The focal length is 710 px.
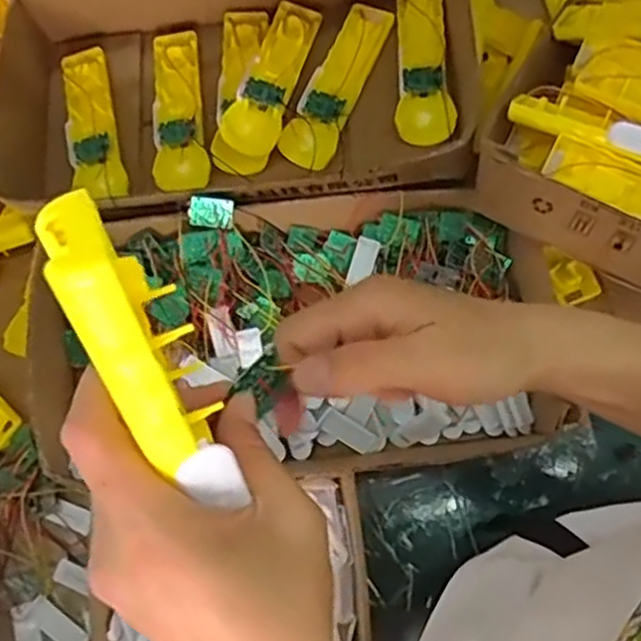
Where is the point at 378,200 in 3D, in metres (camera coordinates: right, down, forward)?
(0.050, -0.104, 0.619)

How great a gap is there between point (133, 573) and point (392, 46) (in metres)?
0.533

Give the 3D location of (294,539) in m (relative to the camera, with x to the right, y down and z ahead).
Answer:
(-0.009, 0.077, 0.250)

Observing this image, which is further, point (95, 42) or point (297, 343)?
point (95, 42)

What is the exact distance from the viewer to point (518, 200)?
56.2 cm

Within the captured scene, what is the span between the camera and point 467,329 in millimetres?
301

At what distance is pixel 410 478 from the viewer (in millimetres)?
630

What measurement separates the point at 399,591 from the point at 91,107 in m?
0.508

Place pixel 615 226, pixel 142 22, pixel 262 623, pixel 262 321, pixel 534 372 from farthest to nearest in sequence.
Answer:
pixel 142 22, pixel 262 321, pixel 615 226, pixel 534 372, pixel 262 623

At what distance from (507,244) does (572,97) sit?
0.136 meters

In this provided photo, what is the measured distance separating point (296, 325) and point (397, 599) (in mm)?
372

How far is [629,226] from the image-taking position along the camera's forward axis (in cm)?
52.6

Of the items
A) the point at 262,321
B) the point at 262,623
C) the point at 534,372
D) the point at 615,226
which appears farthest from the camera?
the point at 262,321

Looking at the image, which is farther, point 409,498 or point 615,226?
point 409,498

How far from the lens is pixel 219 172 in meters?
0.648

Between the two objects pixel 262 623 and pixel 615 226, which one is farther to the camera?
pixel 615 226

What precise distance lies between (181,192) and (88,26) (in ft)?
0.707

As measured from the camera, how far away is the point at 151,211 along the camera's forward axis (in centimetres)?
61.1

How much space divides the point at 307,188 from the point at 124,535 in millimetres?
425

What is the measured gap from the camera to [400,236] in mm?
632

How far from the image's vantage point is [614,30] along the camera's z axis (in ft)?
1.910

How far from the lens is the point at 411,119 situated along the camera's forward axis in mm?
627

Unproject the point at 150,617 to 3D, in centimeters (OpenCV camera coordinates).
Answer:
(-5.5, 9.6, 22.8)
